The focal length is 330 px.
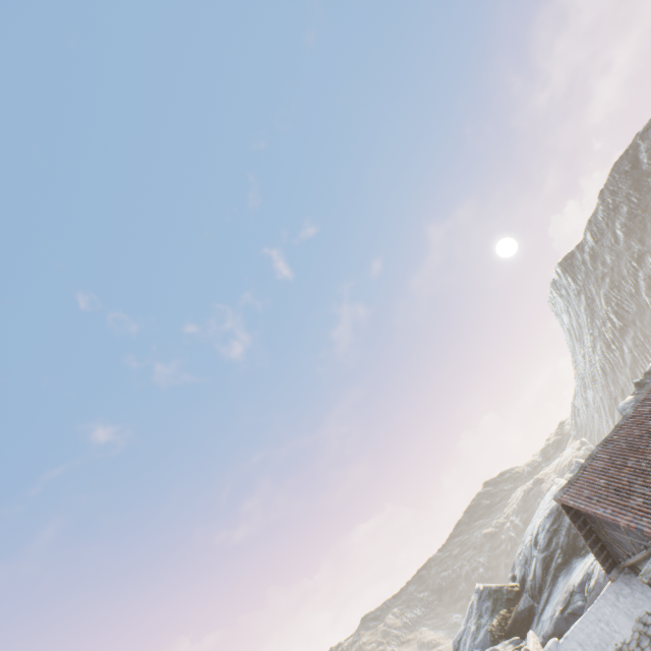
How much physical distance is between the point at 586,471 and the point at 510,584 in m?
21.7

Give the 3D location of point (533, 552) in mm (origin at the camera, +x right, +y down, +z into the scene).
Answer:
(17754, 19403, 27781)

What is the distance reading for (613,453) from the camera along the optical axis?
46.3 feet

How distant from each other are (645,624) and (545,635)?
10.6 metres

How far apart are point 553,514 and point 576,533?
244 centimetres

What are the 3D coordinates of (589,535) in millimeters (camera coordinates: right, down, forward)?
(11315, 9004, 13953)

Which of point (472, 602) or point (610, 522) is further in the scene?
point (472, 602)

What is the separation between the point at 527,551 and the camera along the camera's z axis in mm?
29000

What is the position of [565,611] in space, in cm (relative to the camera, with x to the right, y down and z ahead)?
(1458, 1743, 1981)

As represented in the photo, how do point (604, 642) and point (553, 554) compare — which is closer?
point (604, 642)

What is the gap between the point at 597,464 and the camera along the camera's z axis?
1416 cm

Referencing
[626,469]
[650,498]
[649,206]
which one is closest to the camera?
[650,498]

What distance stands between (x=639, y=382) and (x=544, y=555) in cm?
1695

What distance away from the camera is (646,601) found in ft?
44.1

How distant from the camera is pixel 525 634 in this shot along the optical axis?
2398 cm

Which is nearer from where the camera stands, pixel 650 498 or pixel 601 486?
pixel 650 498

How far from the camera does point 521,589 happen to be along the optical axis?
90.9ft

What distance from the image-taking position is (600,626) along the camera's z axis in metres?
13.5

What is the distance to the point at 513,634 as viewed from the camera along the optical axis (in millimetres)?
24203

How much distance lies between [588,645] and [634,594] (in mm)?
2870

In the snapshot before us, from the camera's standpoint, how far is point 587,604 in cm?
1669

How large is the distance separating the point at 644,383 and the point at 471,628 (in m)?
24.9

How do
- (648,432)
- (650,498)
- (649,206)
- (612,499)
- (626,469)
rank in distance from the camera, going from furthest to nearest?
(649,206) → (648,432) → (626,469) → (612,499) → (650,498)
